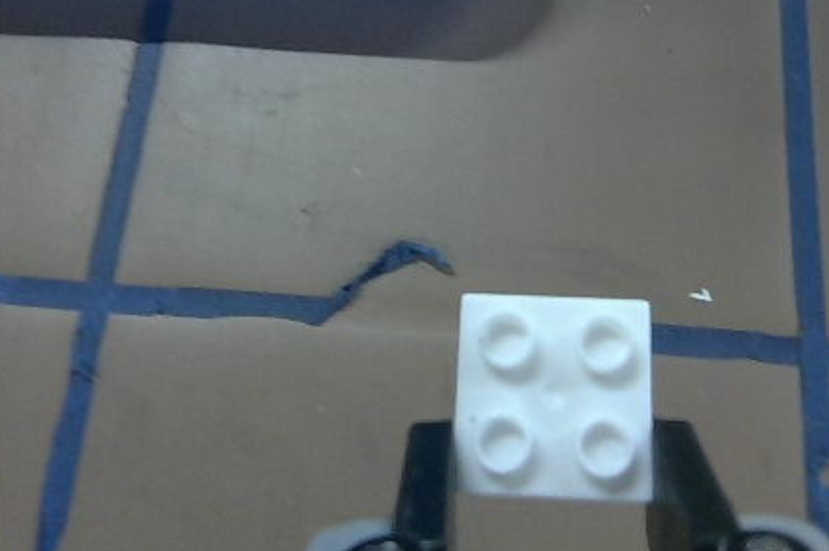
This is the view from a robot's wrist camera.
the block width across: 1.2 inches
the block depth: 5.7 inches
